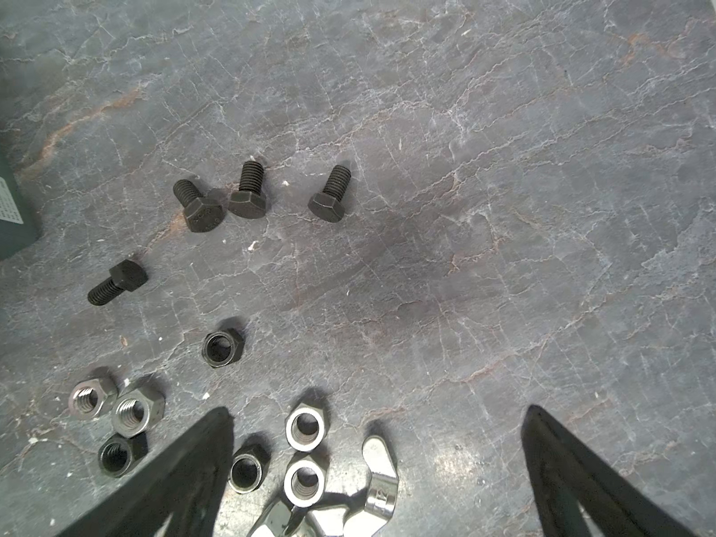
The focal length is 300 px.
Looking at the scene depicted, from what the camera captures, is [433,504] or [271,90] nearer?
[433,504]

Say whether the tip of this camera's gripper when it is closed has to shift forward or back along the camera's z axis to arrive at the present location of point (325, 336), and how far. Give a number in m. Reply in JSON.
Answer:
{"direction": "forward", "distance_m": 0.106}

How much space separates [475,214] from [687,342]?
0.519 ft

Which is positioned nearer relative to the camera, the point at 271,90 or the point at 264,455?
the point at 264,455

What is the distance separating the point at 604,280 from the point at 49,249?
381 mm

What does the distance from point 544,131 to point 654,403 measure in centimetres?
18.4

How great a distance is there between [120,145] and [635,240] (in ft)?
1.217

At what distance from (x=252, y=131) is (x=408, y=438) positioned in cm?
22.4

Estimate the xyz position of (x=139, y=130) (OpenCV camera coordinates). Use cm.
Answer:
(-15.9, -9.5, 22.8)

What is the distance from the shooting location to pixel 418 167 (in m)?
0.211

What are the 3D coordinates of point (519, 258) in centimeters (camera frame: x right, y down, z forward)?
(11.0, -0.7, 19.8)

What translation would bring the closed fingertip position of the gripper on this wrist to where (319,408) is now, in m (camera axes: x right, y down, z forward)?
(-0.028, 0.032, 0.091)

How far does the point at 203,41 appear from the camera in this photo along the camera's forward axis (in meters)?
0.233

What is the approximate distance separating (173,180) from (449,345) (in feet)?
0.722

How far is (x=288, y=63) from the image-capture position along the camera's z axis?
0.226 meters

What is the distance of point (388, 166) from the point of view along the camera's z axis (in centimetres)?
21.2

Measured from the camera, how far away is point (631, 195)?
0.649 ft

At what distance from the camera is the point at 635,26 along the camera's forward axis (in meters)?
0.212

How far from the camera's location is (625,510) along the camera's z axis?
0.185 ft

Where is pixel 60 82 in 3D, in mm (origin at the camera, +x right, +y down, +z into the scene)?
(-224, -132, 237)

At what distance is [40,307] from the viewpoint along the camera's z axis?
0.218m

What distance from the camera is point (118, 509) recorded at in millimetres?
64

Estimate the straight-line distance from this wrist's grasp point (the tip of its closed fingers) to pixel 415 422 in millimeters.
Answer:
110

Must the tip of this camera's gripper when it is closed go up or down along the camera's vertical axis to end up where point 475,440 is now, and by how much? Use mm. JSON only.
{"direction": "down", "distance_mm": 54}
